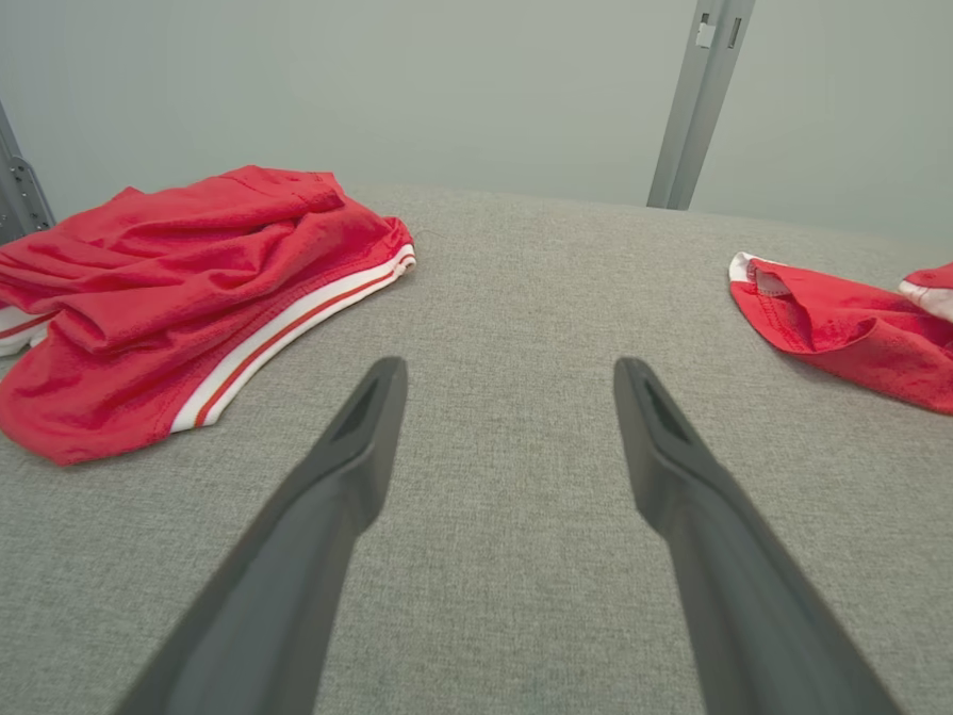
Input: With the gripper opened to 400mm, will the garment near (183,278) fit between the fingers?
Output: Yep.
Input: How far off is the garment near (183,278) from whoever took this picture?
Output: 228mm.
